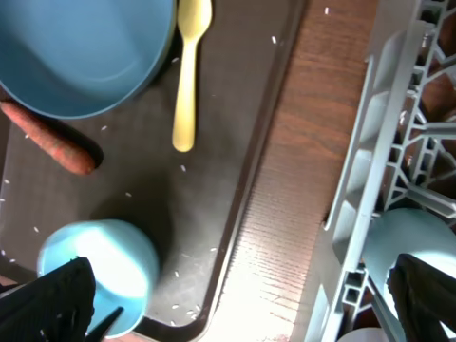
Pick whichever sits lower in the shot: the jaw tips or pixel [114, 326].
Pixel [114, 326] is lower in the shot.

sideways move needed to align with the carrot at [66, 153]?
It comes to 7 inches to the left.

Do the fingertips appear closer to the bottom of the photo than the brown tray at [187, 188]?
Yes.

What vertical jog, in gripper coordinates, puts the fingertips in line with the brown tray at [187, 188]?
For the arm to point straight at the brown tray at [187, 188], its up/down shift in the gripper's own frame is 3 inches down.

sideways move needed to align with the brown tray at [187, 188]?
It comes to 2 inches to the left.

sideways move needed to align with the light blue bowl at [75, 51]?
It comes to 7 inches to the left.

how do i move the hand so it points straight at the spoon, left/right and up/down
2 inches to the left and 3 inches up to line up with the spoon.

